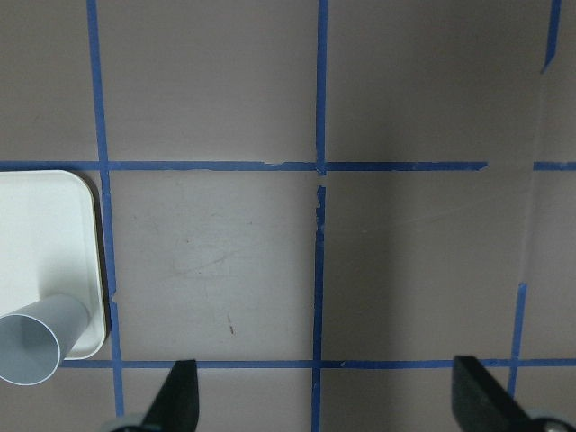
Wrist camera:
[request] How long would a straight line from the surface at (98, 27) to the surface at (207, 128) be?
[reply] 0.151 meters
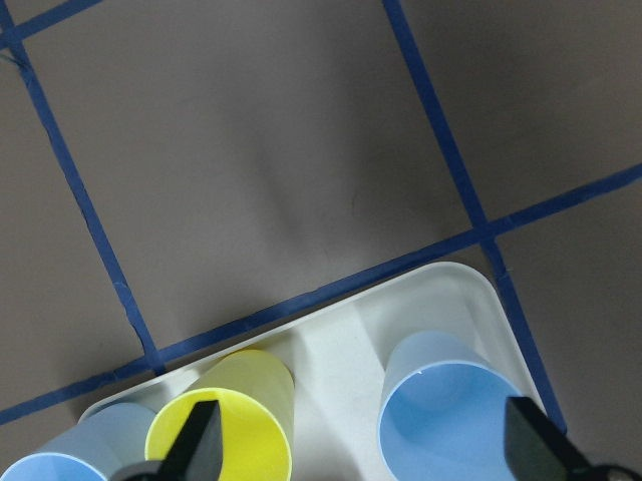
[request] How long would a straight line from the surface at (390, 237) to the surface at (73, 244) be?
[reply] 0.175 meters
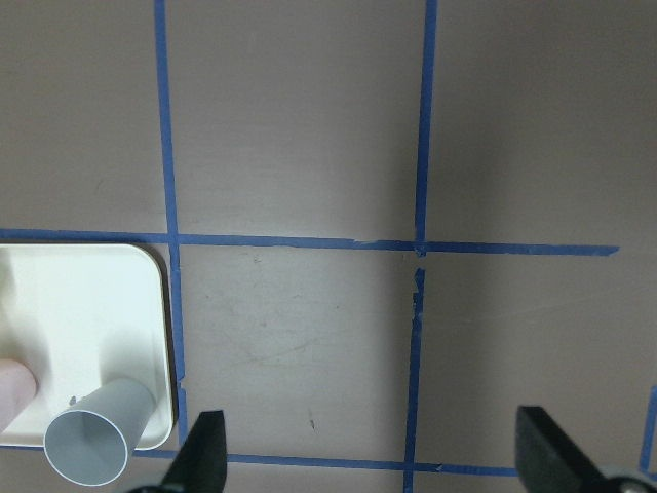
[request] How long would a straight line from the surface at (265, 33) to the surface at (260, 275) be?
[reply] 0.224 meters
